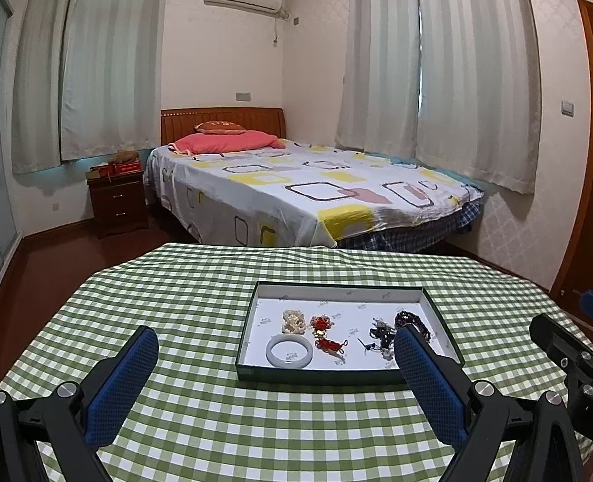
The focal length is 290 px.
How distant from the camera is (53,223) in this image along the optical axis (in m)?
1.816

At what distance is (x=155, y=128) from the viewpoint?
2084mm

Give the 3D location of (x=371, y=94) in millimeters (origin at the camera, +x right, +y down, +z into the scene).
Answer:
(583, -1111, 1929)

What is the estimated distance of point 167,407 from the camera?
29.0 centimetres

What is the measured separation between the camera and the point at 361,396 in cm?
33.4

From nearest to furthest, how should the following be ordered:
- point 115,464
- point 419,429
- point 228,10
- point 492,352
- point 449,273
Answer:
point 115,464
point 419,429
point 492,352
point 449,273
point 228,10

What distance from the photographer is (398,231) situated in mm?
1026

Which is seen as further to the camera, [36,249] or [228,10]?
[228,10]

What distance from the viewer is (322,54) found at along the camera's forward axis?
2327 millimetres

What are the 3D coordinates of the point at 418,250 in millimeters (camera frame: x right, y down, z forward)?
(549, 39, 1210)

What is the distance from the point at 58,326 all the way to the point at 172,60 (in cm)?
253.4

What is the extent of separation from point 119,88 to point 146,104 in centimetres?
28.7

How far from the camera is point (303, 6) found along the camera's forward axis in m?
2.280

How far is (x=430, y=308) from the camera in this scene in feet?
1.569

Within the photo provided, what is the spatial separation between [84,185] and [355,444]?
2.572 meters

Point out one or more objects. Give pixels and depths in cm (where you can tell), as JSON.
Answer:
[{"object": "nightstand", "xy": [119, 200], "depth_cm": 186.7}, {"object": "bed", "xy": [305, 195], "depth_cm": 95.9}, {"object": "green checked cloth", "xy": [230, 451], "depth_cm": 24.9}, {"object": "cream bead bracelet", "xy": [293, 321]}, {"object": "shallow dark-rimmed tray", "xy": [319, 375], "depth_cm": 33.7}, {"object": "white jade bangle", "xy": [289, 352]}]

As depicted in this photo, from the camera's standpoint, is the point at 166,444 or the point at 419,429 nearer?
the point at 166,444

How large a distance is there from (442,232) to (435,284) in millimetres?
853
